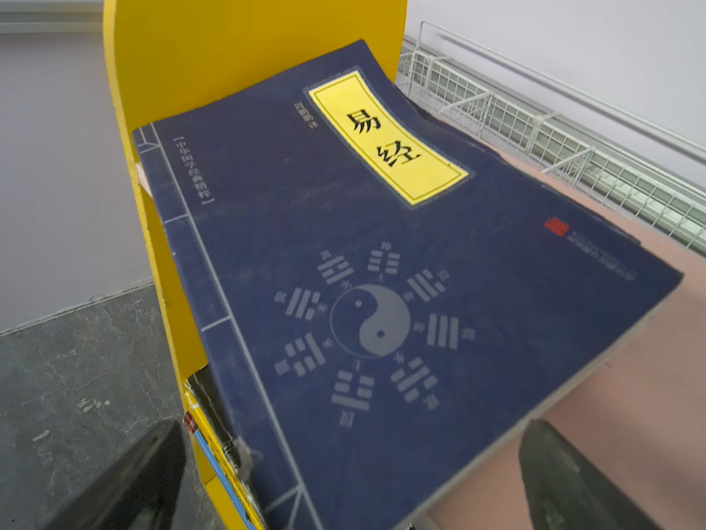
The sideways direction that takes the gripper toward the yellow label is right.
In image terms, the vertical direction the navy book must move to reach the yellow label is up.
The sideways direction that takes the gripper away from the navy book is left.
